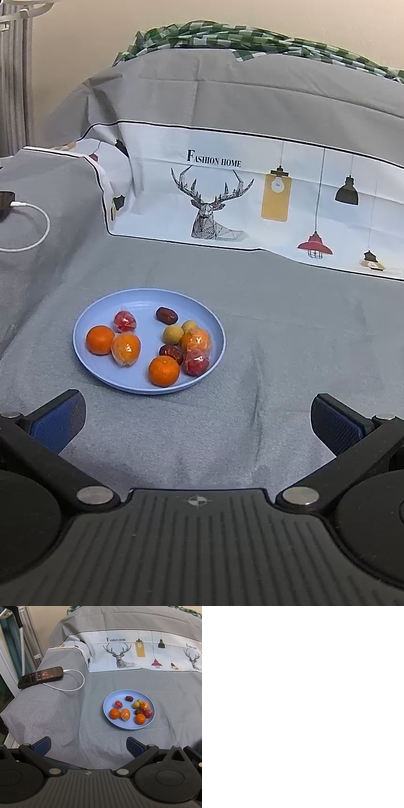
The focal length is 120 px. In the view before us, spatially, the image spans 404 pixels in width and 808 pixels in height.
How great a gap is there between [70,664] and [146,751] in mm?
447

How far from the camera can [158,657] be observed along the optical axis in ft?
2.247

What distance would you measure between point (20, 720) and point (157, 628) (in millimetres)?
907

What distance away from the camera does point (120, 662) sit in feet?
2.285

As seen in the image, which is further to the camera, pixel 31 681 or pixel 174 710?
pixel 174 710

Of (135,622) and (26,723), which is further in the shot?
(135,622)

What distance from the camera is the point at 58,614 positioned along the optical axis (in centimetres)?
69.5

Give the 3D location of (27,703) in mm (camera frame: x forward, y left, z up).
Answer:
(275, 203, 12)

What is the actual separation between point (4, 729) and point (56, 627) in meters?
1.061

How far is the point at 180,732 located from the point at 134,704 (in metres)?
0.216

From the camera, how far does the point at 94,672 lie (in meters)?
0.666

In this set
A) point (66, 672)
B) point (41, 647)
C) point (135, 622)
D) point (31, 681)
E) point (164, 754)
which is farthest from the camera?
point (41, 647)

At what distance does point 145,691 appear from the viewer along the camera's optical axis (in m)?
0.518

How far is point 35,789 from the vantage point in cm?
3.8

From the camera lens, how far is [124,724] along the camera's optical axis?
0.401 meters

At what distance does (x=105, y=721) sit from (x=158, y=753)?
33.4cm

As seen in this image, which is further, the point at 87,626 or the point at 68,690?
the point at 87,626

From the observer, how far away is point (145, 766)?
63 millimetres

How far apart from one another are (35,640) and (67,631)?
380mm

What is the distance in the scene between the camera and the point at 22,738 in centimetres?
22.6

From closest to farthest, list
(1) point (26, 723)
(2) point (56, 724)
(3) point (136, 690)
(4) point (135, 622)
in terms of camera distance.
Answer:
(1) point (26, 723)
(2) point (56, 724)
(3) point (136, 690)
(4) point (135, 622)

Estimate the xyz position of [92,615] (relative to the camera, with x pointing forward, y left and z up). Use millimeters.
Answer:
(589, 38, 607)

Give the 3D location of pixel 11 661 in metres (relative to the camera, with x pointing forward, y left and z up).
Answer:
(0.700, 0.732, 0.393)
